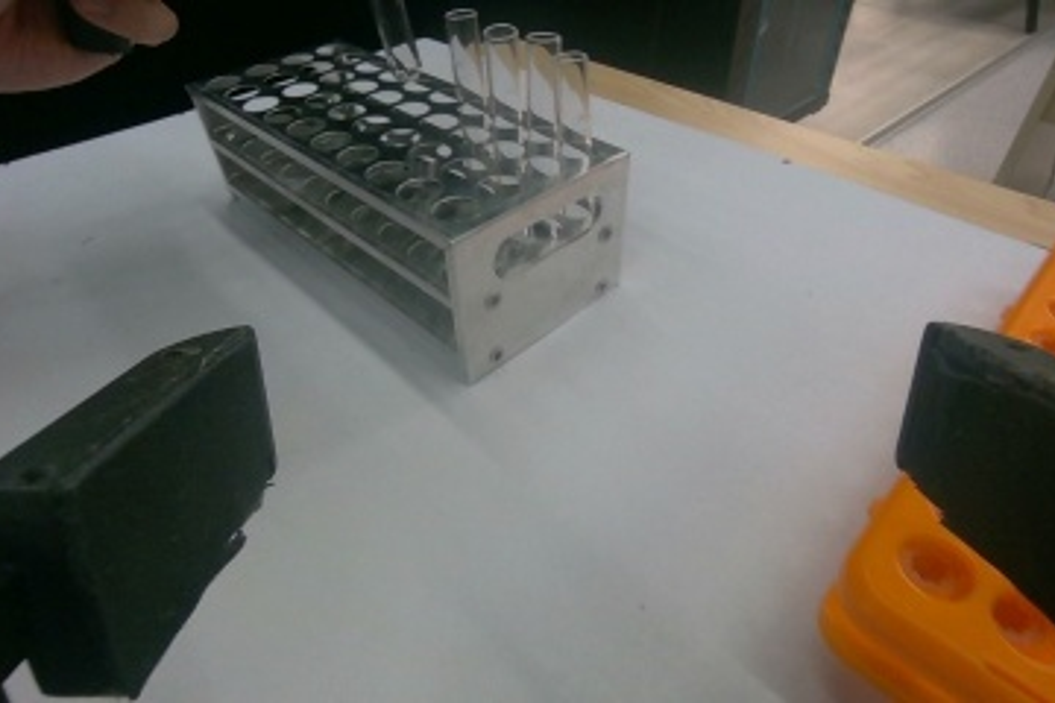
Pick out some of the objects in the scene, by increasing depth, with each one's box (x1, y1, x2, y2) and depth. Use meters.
1. glass test tube: [525, 32, 563, 176], 0.273 m
2. glass test tube: [557, 50, 592, 176], 0.273 m
3. metal test tube rack: [188, 44, 630, 381], 0.274 m
4. glass test tube: [484, 23, 525, 176], 0.277 m
5. glass test tube: [445, 9, 489, 146], 0.295 m

